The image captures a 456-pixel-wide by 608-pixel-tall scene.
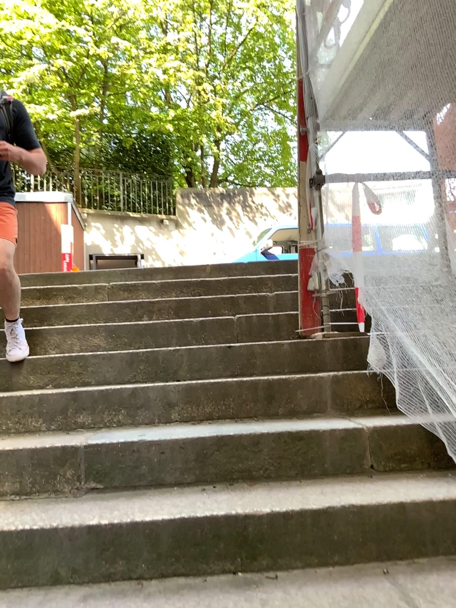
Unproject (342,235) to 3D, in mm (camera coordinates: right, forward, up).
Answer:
(550, 2473, 326)

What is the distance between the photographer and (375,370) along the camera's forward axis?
7.14ft

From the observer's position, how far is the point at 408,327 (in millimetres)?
1838

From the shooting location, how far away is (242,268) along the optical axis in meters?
3.88

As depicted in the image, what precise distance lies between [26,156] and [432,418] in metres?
2.23

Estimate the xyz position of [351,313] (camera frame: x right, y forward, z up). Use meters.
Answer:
(0.69, 2.87, -0.06)

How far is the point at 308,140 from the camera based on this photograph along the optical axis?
2.92 m

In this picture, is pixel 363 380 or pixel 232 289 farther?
pixel 232 289

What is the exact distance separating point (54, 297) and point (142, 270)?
2.55ft

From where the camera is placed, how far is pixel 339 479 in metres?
1.73

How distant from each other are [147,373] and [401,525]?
1347 millimetres

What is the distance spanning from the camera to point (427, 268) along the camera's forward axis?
5.55 ft

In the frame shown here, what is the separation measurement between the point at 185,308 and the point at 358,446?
163cm

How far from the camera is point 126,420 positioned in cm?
211

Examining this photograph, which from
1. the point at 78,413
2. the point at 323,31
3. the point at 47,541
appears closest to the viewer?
the point at 47,541

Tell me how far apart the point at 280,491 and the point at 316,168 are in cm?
184

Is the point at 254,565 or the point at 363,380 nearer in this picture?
the point at 254,565

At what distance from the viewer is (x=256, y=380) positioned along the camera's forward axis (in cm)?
227

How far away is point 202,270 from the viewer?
3.90m

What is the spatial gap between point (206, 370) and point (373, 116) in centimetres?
135

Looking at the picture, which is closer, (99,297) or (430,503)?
(430,503)

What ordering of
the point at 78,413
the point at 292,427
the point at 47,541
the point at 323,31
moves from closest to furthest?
the point at 47,541 → the point at 292,427 → the point at 78,413 → the point at 323,31

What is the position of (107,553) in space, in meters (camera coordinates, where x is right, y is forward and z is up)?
(-0.35, 1.44, -0.71)
